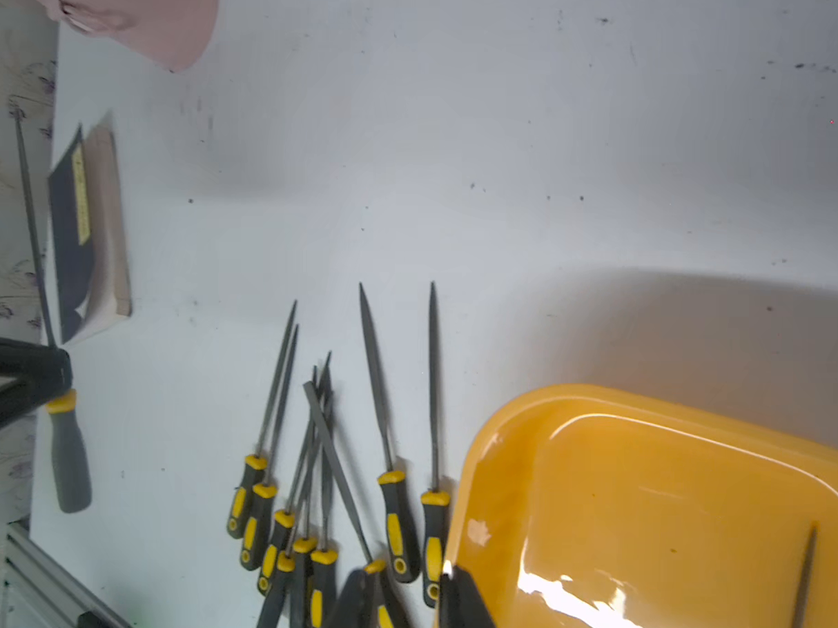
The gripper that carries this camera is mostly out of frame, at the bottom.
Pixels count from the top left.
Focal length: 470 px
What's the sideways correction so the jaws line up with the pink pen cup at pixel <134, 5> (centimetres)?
left: 20.0 centimetres
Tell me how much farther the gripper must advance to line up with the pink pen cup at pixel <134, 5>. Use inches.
around 13.6 inches
